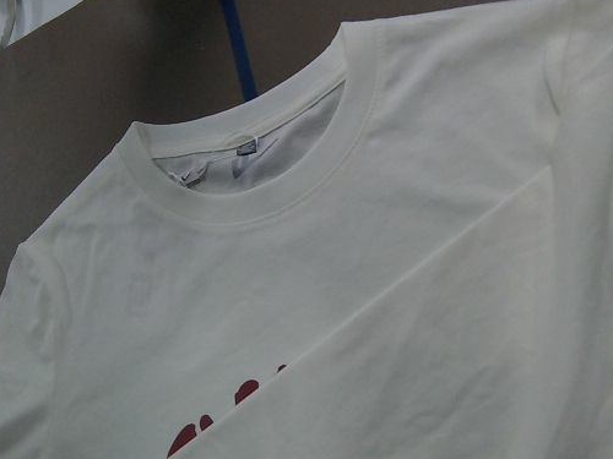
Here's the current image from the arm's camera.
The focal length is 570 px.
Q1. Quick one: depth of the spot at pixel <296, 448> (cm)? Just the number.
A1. 33.4

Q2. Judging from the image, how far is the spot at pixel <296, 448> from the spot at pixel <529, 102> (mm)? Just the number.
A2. 241

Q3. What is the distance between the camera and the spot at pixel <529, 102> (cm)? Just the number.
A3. 32.0

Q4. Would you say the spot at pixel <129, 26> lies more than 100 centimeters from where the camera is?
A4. Nope

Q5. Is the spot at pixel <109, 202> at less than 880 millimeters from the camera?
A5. Yep

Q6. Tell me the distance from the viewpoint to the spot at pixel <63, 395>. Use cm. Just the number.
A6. 40.6

